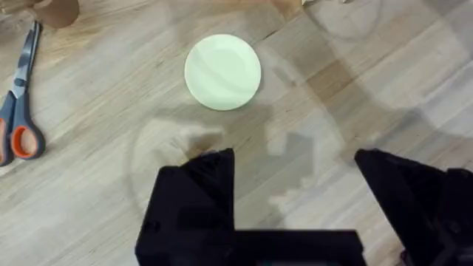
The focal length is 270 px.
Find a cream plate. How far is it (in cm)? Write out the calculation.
Location: (222, 72)
Endpoints: (184, 72), (261, 72)
Span in pixels = 261 − 184 = 77 px
Real span ≈ 11.7 cm
Depth = focal length × real span ÷ span in pixels = 270 × 11.7 ÷ 77 = 41.0 cm
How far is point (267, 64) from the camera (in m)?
0.42
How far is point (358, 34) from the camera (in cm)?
43.4
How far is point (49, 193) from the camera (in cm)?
38.7
